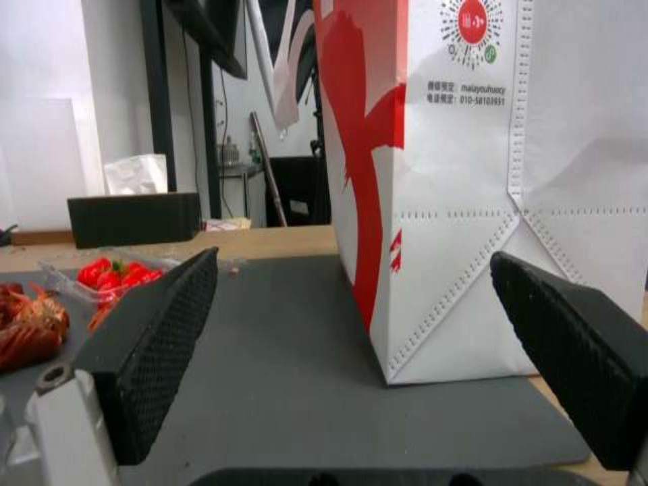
Q: So how far away from us is the spot at <433, 21> in this picture (millimetres)? Answer in JSON.
A: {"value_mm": 204}
Q: So how far away from us is the spot at <207, 464> in this picture (millimetres)? Answer in JSON.
A: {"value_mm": 193}
Q: what is distance between the spot at <549, 200> and the bag @ <473, 202>
(in millimetres) Answer in JSON.
A: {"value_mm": 53}
